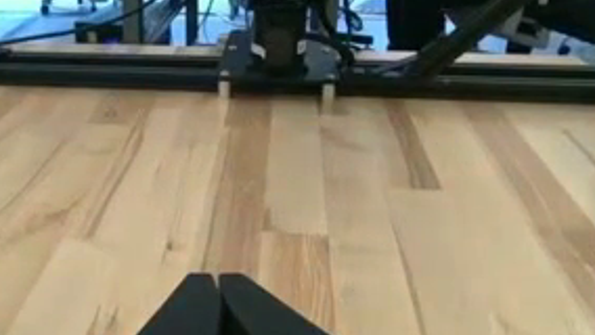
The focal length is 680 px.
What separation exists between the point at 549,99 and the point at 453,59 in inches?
4.06

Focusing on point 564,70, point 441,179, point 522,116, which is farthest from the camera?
point 564,70

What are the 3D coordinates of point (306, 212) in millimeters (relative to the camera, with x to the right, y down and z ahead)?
(5, 32, 491)

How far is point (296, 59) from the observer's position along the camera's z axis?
28.50 inches

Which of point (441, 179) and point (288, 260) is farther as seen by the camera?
point (441, 179)

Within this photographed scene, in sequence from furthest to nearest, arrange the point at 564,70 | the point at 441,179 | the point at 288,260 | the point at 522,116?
the point at 564,70 > the point at 522,116 > the point at 441,179 > the point at 288,260

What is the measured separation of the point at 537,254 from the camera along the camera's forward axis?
0.46 m

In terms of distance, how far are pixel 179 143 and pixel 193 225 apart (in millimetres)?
146

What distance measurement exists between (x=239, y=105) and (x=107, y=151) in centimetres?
16.8

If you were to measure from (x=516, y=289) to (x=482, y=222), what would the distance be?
0.08 meters

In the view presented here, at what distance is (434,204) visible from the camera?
1.688ft

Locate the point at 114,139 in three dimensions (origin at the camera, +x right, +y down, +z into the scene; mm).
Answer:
(-165, -26, 594)

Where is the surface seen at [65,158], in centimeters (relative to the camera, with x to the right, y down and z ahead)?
(-19.5, -0.8, 55.0)

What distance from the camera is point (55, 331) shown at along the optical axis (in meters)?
0.35

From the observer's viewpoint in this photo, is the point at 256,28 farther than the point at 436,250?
Yes

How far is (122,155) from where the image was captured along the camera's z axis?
1.841ft

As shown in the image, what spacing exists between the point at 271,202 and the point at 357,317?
0.460ft

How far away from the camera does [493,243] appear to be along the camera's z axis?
0.47 m

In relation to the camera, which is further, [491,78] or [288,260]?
[491,78]

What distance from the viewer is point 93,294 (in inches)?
14.93

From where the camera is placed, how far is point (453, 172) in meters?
0.57

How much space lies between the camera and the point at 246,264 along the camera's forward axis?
16.59 inches

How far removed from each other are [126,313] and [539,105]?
50.6 cm
